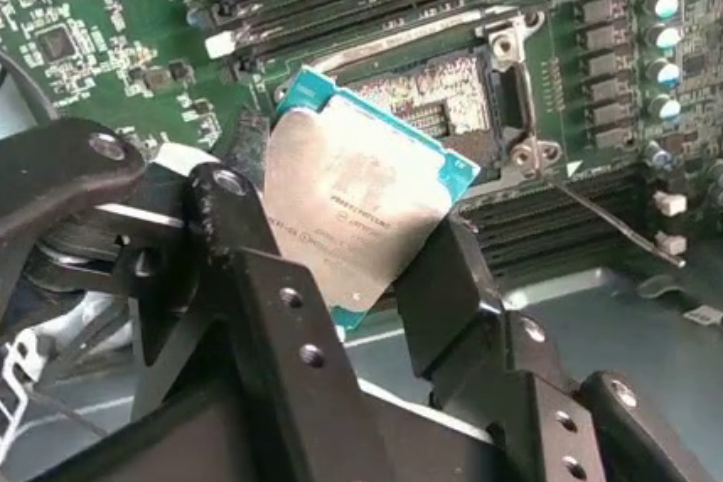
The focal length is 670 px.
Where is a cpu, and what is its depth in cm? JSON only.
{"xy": [354, 209], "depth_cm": 14.4}
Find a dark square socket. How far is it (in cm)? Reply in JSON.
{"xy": [437, 96], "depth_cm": 25.4}
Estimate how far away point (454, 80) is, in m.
0.252
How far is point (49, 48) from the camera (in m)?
0.246
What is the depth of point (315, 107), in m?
0.135
